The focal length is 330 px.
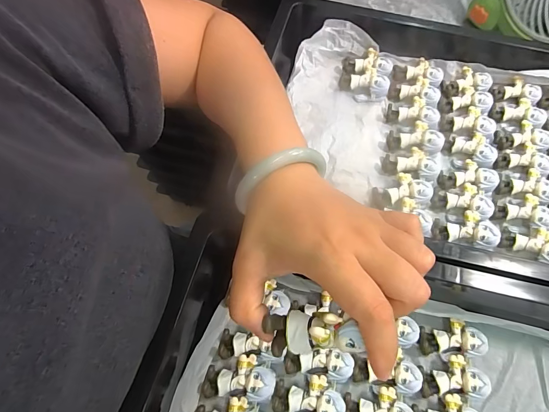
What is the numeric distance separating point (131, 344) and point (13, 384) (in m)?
0.06

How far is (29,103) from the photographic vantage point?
185mm

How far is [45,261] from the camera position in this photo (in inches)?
7.02

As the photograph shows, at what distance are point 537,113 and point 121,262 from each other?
46.6 cm

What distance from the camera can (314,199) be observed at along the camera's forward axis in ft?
0.63

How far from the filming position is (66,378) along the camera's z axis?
0.20m

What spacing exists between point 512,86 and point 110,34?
1.496 ft

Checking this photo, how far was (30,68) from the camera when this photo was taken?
0.18 meters

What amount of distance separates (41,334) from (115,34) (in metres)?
0.17

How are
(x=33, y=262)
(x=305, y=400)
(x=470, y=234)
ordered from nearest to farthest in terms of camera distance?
1. (x=33, y=262)
2. (x=305, y=400)
3. (x=470, y=234)

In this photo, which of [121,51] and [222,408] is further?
[222,408]

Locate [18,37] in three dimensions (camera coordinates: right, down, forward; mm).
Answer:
(-124, -82, 177)

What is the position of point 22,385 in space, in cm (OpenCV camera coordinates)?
(-12.5, 9.0, 18.2)

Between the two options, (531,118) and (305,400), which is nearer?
(305,400)

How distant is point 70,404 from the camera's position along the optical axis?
0.20 meters

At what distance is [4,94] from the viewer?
0.577 feet

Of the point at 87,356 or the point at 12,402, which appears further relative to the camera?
the point at 87,356

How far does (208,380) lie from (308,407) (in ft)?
0.31

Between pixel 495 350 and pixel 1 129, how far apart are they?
1.393 feet

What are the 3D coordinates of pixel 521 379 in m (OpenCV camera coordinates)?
(0.242, 0.170, 0.302)

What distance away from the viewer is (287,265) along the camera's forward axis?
17.8cm

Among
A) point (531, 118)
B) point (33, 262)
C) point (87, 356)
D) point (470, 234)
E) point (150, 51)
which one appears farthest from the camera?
point (531, 118)

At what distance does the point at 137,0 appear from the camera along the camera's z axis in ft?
0.71
